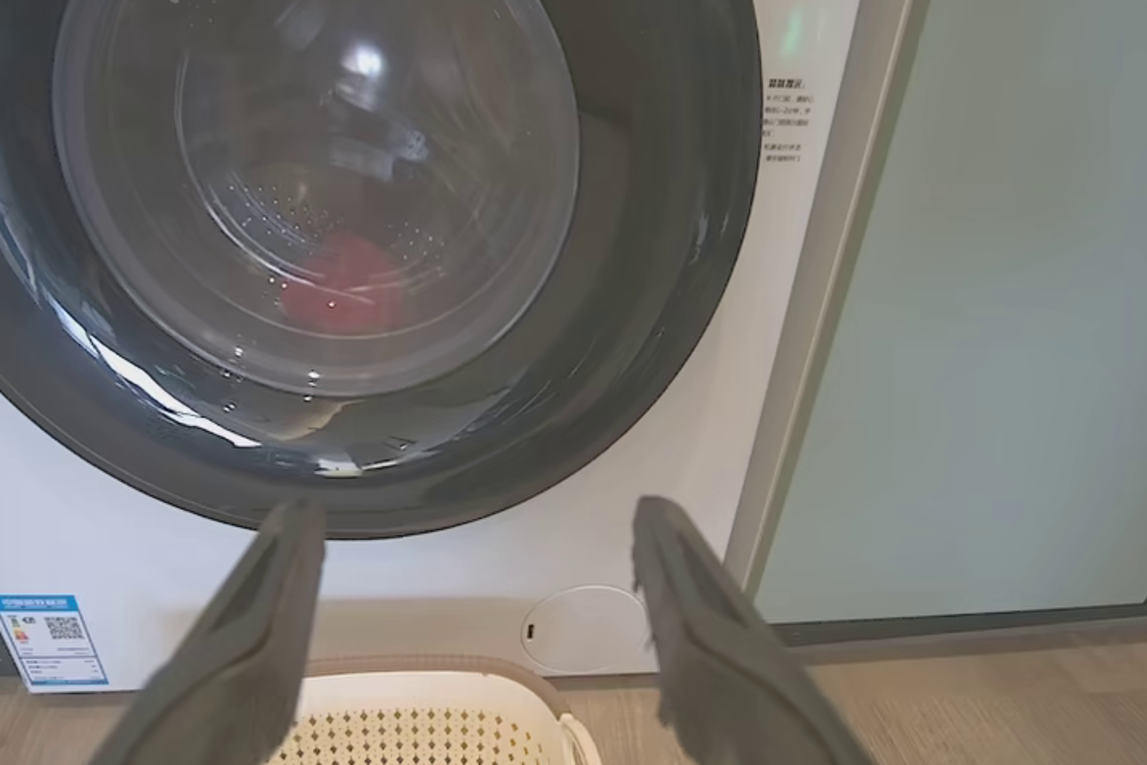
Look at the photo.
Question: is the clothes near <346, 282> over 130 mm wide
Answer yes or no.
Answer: No

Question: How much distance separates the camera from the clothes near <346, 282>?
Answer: 20.1 in

